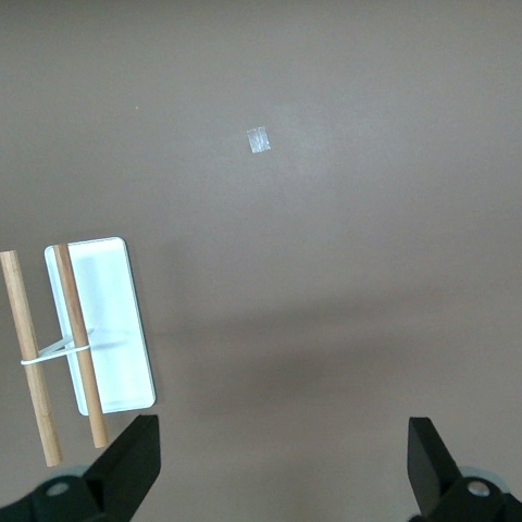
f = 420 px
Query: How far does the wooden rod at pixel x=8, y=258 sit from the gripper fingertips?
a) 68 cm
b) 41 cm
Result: b
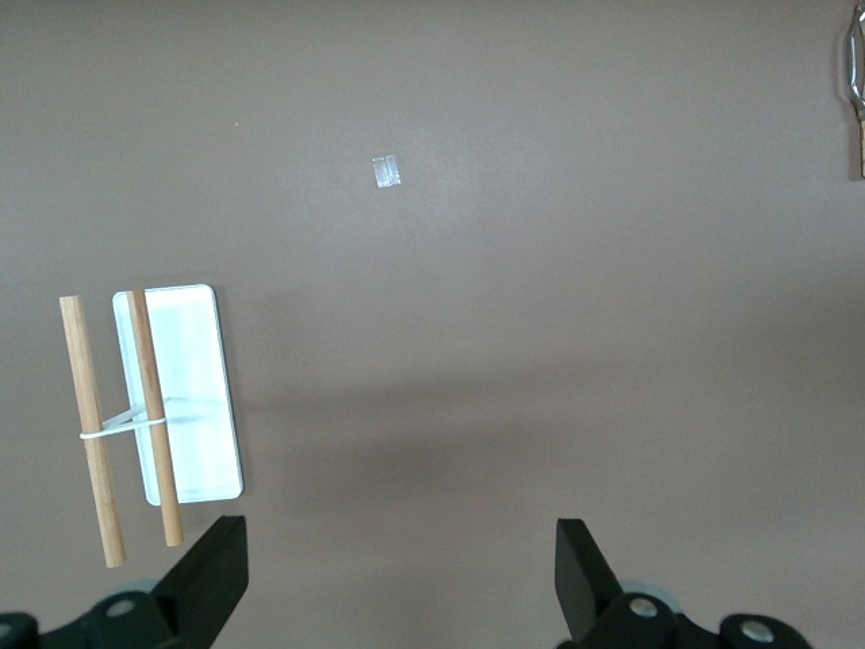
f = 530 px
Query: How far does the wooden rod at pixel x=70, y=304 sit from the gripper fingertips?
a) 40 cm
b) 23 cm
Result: a
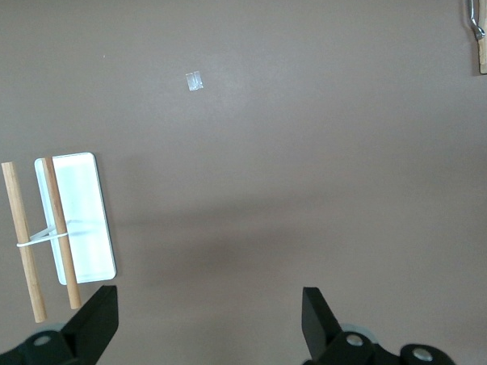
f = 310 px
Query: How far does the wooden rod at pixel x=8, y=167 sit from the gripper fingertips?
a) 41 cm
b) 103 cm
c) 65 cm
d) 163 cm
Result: a
